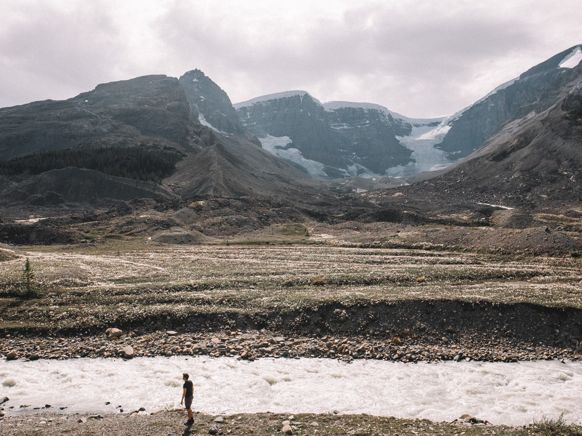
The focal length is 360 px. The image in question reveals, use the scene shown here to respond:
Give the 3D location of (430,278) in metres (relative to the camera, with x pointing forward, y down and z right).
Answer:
(42.28, 7.06, 16.06)

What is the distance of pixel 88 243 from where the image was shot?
7665 cm

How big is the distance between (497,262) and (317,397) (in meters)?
42.8

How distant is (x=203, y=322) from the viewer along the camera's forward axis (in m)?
30.3

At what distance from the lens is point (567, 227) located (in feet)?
263

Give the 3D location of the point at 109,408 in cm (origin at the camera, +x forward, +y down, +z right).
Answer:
(1831, 1001, -952)

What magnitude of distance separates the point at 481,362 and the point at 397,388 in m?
7.66

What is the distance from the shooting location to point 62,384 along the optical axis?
20.9 meters

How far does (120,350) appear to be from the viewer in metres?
25.3

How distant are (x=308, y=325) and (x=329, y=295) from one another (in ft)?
18.0

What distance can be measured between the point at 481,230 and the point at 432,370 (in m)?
51.2

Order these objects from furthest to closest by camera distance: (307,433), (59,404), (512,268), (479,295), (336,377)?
(512,268) > (479,295) > (336,377) > (59,404) > (307,433)

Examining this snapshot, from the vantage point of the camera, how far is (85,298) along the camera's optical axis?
34562 mm

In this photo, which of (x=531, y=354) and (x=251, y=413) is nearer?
(x=251, y=413)

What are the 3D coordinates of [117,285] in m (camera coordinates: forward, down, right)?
(38.91, 7.51, -19.31)

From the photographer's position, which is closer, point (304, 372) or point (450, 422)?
point (450, 422)

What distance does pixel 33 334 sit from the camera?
27680mm

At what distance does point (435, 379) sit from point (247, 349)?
41.1ft

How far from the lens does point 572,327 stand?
1137 inches

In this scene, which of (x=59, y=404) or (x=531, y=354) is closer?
(x=59, y=404)

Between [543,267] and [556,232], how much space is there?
15366 mm

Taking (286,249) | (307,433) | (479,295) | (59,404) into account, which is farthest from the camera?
(286,249)

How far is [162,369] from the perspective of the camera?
23123mm
